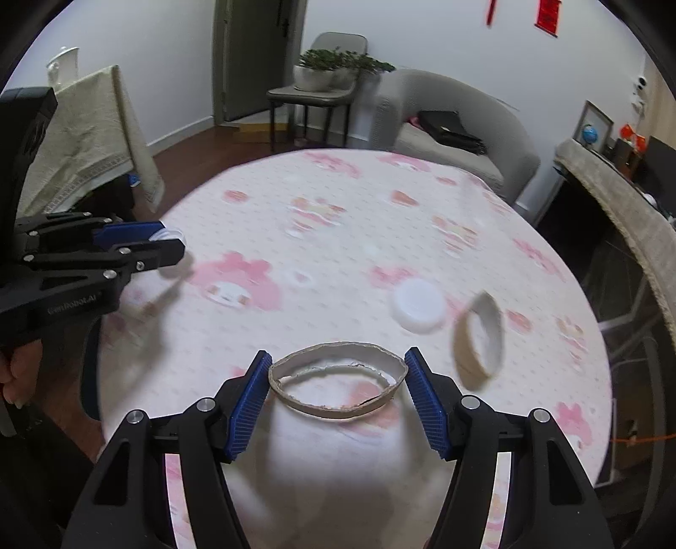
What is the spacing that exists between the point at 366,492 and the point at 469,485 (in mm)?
82

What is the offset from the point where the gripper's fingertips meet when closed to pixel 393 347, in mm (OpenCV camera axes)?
(33, 1, 22)

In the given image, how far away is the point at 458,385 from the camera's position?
13.9cm

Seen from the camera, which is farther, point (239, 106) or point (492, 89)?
point (239, 106)

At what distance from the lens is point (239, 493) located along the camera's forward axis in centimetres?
8.8

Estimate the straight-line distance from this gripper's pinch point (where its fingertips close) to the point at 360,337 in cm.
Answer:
2.8

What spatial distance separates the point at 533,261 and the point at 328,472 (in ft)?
0.943

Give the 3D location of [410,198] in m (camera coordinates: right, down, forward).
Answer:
(0.078, -0.093, 0.262)

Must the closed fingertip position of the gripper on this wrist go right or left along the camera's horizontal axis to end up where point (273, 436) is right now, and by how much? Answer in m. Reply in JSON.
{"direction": "left", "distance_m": 0.033}

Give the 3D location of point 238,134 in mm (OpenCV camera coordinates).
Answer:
(-704, -1067, 1512)

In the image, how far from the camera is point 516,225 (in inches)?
10.84

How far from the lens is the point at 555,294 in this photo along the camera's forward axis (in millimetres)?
204

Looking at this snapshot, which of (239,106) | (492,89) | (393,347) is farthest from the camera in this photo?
(239,106)

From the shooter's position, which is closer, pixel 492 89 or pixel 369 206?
pixel 369 206

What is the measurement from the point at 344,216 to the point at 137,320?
188 mm

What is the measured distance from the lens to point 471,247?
0.737 feet

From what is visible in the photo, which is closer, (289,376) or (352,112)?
(289,376)

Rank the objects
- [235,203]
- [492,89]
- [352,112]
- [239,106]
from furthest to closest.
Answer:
[239,106] > [352,112] > [492,89] > [235,203]

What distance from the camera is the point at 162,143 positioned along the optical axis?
144.3 centimetres

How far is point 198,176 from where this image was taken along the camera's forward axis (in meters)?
1.208

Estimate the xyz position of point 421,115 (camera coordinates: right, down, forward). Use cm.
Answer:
(42.1, -85.1, 104.7)

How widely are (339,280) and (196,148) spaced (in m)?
1.902

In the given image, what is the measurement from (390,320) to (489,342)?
3.00 inches

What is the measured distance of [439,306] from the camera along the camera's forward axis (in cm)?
16.3

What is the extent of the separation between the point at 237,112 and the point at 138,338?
2577 mm

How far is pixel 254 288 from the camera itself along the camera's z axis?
0.165 meters

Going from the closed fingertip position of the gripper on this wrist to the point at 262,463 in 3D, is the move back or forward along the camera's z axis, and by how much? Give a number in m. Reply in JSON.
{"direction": "back", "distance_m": 0.029}
